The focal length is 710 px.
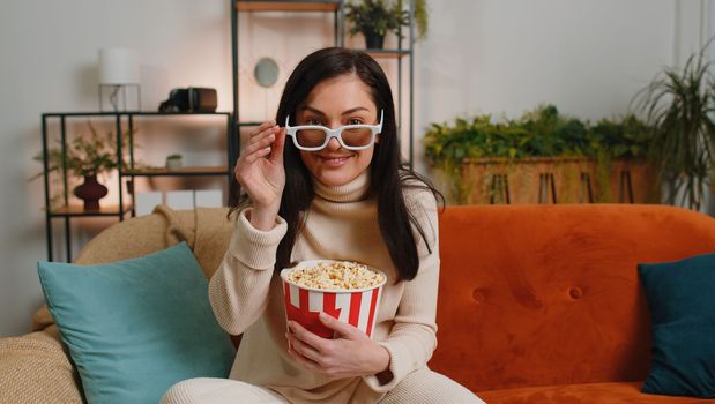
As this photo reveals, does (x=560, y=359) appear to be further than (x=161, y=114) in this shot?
No

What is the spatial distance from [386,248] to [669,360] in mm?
817

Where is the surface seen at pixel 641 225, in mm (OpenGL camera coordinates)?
(787, -66, -1966)

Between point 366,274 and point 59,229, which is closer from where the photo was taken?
point 366,274

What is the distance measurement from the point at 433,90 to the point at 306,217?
2.67m

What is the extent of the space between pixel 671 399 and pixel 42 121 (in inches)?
124

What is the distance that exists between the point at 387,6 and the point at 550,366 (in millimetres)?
2488

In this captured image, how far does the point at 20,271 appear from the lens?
12.5 feet

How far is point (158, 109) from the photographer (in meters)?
3.74

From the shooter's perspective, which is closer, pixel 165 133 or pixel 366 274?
pixel 366 274

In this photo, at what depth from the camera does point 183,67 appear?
3.85 m

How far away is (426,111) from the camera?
4.07 metres

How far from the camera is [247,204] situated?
150cm

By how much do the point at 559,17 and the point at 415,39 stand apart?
864mm

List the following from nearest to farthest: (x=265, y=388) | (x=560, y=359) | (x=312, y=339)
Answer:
(x=312, y=339)
(x=265, y=388)
(x=560, y=359)

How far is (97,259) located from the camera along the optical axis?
6.34 feet

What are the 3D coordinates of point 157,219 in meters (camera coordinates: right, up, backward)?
(-0.59, -0.05, -2.10)

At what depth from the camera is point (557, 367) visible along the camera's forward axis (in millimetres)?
1923

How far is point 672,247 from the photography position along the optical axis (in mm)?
1947

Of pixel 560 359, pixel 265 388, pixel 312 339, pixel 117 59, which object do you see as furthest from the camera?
pixel 117 59

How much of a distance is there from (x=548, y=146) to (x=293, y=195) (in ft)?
8.26

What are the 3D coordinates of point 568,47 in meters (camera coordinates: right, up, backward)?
(1.23, 0.90, -4.12)

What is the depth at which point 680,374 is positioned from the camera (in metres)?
1.76
